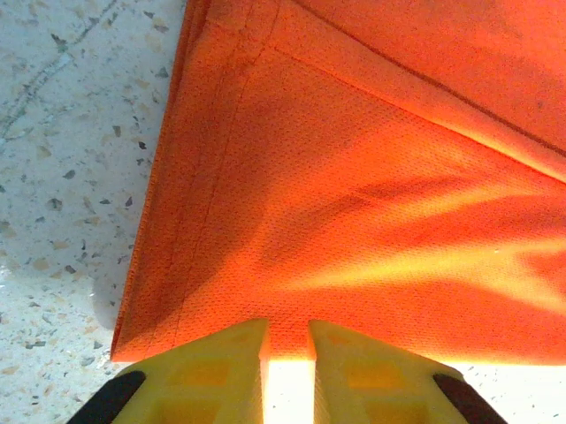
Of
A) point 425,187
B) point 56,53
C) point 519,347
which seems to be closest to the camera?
point 56,53

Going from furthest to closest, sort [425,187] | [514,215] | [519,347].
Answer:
[519,347], [514,215], [425,187]

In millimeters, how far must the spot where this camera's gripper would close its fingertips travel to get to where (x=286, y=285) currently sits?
26

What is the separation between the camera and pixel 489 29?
0.418 feet

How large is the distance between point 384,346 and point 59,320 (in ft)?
0.305

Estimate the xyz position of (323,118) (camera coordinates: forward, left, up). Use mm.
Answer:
(108, -13, 29)

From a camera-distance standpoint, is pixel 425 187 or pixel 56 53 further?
pixel 425 187

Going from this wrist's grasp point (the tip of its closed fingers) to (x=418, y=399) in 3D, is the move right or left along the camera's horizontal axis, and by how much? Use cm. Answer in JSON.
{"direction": "right", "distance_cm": 2.1}

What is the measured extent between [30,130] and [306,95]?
0.075m

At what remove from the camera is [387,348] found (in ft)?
0.234

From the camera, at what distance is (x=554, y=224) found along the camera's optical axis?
16.1 centimetres

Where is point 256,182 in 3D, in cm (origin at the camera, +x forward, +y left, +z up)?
(10.5, 0.8, 0.9)

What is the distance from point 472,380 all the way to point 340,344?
158 millimetres

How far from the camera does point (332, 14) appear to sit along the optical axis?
0.104 metres

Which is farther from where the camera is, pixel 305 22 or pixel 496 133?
pixel 496 133

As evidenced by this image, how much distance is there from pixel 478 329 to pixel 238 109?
0.482 feet

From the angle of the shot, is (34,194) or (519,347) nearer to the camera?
(34,194)

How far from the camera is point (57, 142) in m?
0.088

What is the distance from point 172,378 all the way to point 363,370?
38 mm

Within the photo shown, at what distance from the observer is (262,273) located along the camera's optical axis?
0.368 feet

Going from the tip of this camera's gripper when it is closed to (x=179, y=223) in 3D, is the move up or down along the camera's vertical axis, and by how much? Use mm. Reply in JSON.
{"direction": "up", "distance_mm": 31}

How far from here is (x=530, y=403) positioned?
0.217 m

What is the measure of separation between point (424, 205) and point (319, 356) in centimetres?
8.4

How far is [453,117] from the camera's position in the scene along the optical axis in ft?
0.414

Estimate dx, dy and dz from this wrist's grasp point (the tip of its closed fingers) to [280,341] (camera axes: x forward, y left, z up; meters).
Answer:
(0.028, 0.002, -0.011)

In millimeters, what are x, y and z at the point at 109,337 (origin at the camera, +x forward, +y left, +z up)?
(109, 55, -40)

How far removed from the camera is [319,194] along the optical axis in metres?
0.114
